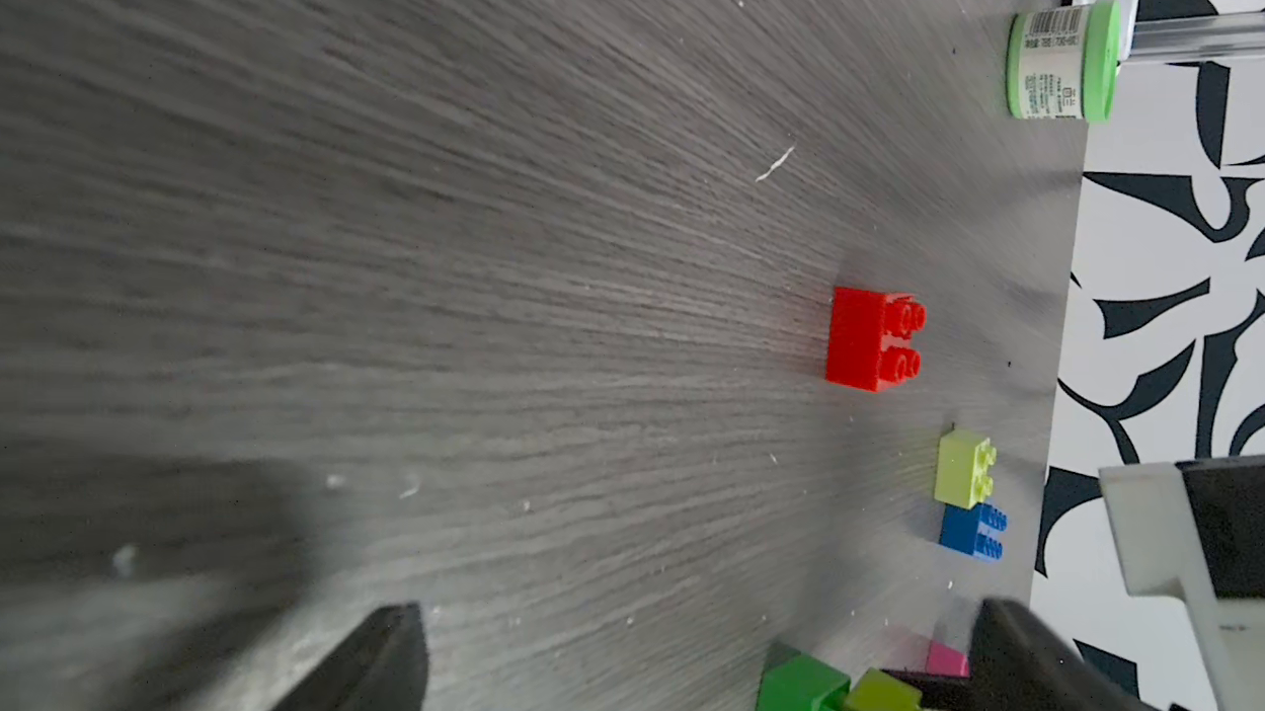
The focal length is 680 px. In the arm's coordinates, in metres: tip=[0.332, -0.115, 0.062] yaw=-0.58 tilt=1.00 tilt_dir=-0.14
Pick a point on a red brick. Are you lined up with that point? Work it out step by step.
Red brick: at (863, 339)
Where the gripper would land if it went straight down: (473, 544)
Error right in the image ≈ 0.148 m
Error up in the image ≈ 0.011 m
Image right, in the arm's axes = (cos(yaw), sin(yaw)) = (cos(-0.58), sin(-0.58)) = (0.836, -0.548)
Image up, in the arm's axes = (-sin(yaw), cos(yaw)) = (0.548, 0.836)
Move = error right × image right + error up × image up = 0.148 × (0.836, -0.548) + 0.011 × (0.548, 0.836) = (0.130, -0.072) m
Goal = tip + move = (0.332, -0.115) + (0.130, -0.072) = (0.462, -0.187) m
Length of the move = √(0.130² + (-0.072)²) = 0.149 m
Lined up (within 0.02 m)? 0.149 ≥ 0.02, so no
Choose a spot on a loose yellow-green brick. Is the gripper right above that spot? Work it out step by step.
Loose yellow-green brick: at (963, 465)
Where the gripper would land if it went straight down: (473, 544)
Error right in the image ≈ 0.299 m
Error up in the image ≈ -0.079 m (measured in the arm's xy plane; from this camera angle, the point appears above the landing spot)
Image right, in the arm's axes = (cos(yaw), sin(yaw)) = (cos(-0.58), sin(-0.58)) = (0.836, -0.548)
Image up, in the arm's axes = (-sin(yaw), cos(yaw)) = (0.548, 0.836)
Move = error right × image right + error up × image up = 0.299 × (0.836, -0.548) + (-0.079) × (0.548, 0.836) = (0.207, -0.230) m
Goal = tip + move = (0.332, -0.115) + (0.207, -0.230) = (0.539, -0.345) m
Length of the move = √(0.207² + (-0.230)²) = 0.309 m
Lined up (within 0.02 m)? 0.309 ≥ 0.02, so no
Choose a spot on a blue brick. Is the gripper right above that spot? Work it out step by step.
Blue brick: at (970, 533)
Where the gripper would land if it went straight down: (473, 544)
Error right in the image ≈ 0.318 m
Error up in the image ≈ -0.123 m
Image right, in the arm's axes = (cos(yaw), sin(yaw)) = (cos(-0.58), sin(-0.58)) = (0.836, -0.548)
Image up, in the arm's axes = (-sin(yaw), cos(yaw)) = (0.548, 0.836)
Move = error right × image right + error up × image up = 0.318 × (0.836, -0.548) + (-0.123) × (0.548, 0.836) = (0.198, -0.277) m
Goal = tip + move = (0.332, -0.115) + (0.198, -0.277) = (0.530, -0.392) m
Length of the move = √(0.198² + (-0.277)²) = 0.340 m
Lined up (within 0.02 m)? 0.340 ≥ 0.02, so no
